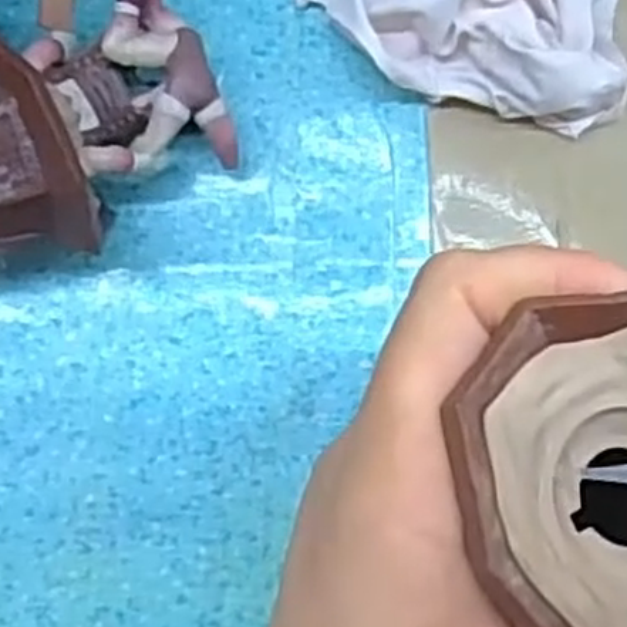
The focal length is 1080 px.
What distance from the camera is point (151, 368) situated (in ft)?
0.98

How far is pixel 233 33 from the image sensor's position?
304 mm

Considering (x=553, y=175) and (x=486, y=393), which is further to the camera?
(x=553, y=175)

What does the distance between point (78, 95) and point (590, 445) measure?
15.7 centimetres

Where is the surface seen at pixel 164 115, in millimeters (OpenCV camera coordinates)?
(-37, -50, 271)

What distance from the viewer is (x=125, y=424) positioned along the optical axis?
298 millimetres

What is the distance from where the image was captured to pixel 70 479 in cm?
29.9

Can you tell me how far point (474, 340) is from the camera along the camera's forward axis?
7.01 inches

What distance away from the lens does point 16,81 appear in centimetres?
24.3

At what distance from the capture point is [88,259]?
301mm

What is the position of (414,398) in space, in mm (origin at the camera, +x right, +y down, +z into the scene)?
(16, 14, 173)

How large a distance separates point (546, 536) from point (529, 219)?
14.5 cm

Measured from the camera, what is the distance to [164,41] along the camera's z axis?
26.7cm

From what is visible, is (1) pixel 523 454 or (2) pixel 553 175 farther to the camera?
(2) pixel 553 175

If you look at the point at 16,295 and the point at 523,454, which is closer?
the point at 523,454

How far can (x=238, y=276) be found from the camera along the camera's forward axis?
30.0 cm

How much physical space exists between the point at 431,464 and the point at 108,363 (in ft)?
0.49

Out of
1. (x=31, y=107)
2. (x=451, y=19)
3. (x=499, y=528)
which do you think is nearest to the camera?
(x=499, y=528)

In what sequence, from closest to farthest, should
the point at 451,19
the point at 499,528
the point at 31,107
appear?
the point at 499,528 → the point at 31,107 → the point at 451,19

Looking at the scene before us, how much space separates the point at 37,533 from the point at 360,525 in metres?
0.15

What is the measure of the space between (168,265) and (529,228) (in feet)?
0.33

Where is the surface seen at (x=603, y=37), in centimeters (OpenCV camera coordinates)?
(8.1, -7.7, 29.3)

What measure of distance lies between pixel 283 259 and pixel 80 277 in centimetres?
5.6
